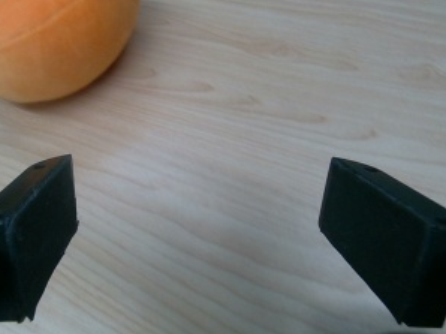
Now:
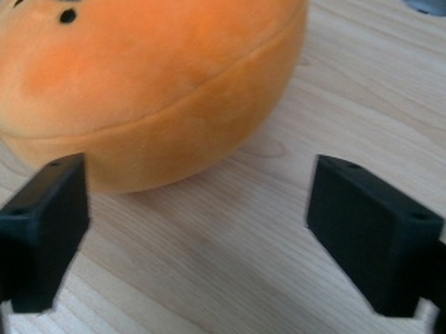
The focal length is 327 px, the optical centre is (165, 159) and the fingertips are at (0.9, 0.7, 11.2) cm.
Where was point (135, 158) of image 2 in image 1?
[36, 53]
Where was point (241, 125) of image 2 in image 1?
[93, 32]
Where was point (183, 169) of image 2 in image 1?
[69, 63]
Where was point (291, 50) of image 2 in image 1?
out of view
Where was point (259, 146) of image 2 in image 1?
[139, 73]
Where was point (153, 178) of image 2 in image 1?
[53, 70]
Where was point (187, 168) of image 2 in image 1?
[75, 67]
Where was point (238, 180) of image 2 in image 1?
[125, 93]
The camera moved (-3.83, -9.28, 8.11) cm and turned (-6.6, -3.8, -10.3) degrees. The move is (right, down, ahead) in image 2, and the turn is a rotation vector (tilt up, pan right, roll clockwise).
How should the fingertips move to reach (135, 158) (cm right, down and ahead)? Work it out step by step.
Match in image 1: (36, 53)
Lens distortion: small
With the camera's turn undone = (36, 53) rotated by (6.6, 3.8, 10.3) degrees = (80, -8)
Parallax in y = -8 - 158 = -166 px
Pixels from centre = -8 - 159 = -167 px
Depth = (focal length × move down - pixels from centre × move ahead) / parallax = (327 × (-9.28) - (-167) × 8.11) / (-166) = (-3034.56 - (-1354.37)) / (-166) = -1680.19 / (-166) = 10.1 cm
Right of the camera = (x - centre x) × depth / focal length = (135 - 165) × 10.1 / 327 = -0.9 cm
Down from the camera = (y - centre y) × depth / focal length = (158 - 159) × 10.1 / 327 = 0.0 cm
From the fingertips = (right, down, depth) - fingertips = (-0.9, 0.0, 10.1) - (0.9, 0.7, 11.2) = (-1.8, -0.7, -1.1) cm
Between the fingers? maybe
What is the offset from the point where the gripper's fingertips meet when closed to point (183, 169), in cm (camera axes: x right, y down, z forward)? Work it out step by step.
Match in image 1: (69, 63)
Lens distortion: small
With the camera's turn undone = (69, 63) rotated by (6.6, 3.8, 10.3) degrees = (111, 8)
Parallax in y = 8 - 169 = -161 px
Pixels from centre = 8 - 159 = -151 px
Depth = (focal length × move down - pixels from centre × move ahead) / parallax = (327 × (-9.28) - (-151) × 8.11) / (-161) = (-3034.56 - (-1224.61)) / (-161) = -1809.95 / (-161) = 11.2 cm
Right of the camera = (x - centre x) × depth / focal length = (183 - 165) × 11.2 / 327 = 0.6 cm
Down from the camera = (y - centre y) × depth / focal length = (169 - 159) × 11.2 / 327 = 0.3 cm
From the fingertips = (right, down, depth) - fingertips = (0.6, 0.3, 11.2) - (0.9, 0.7, 11.2) = (-0.3, -0.4, 0.0) cm
Between the fingers? yes
